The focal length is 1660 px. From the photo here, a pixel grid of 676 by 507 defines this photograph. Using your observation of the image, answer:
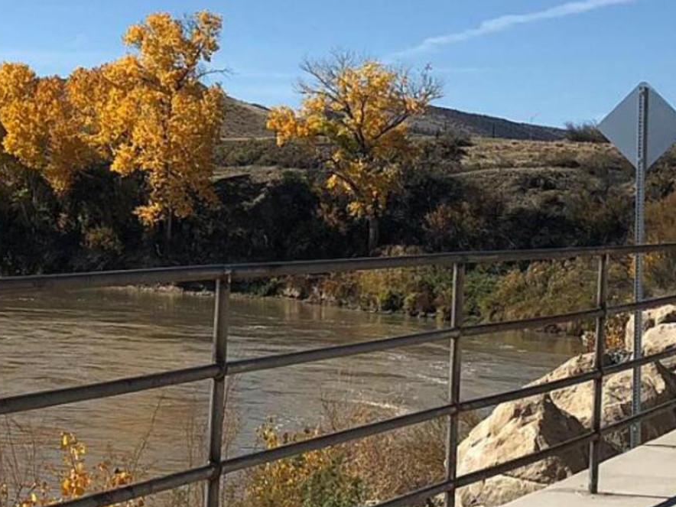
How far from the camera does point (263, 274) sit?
4955 millimetres

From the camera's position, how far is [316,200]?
237ft

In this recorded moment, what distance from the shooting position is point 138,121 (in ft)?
232

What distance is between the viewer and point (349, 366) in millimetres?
30338

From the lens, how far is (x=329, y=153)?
77.2 metres

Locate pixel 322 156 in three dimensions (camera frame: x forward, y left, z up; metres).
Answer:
(77.61, 0.75, 4.49)

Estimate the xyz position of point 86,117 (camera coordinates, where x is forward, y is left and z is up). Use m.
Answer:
(74.08, 11.24, 6.08)

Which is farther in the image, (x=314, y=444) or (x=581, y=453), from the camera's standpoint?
(x=581, y=453)

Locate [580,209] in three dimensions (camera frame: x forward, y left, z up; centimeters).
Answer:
(7159, -1024, 181)

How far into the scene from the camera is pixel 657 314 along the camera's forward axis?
2526 cm

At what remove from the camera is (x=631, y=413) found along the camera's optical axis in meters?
12.3

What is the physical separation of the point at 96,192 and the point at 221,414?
67053mm

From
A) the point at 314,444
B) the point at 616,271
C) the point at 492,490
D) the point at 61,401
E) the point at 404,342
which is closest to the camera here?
the point at 61,401

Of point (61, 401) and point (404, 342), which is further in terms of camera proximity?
point (404, 342)

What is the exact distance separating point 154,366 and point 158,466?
12566mm

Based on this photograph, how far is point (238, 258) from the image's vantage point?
212 ft

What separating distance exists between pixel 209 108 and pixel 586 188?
58.3 feet

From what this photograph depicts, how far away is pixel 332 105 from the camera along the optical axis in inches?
2942

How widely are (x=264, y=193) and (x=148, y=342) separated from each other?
123ft

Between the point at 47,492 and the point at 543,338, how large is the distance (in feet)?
107

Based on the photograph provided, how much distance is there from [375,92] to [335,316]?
92.2 ft

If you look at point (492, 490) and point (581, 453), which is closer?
point (492, 490)

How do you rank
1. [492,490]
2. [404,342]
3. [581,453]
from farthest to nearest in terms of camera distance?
[581,453] > [492,490] > [404,342]
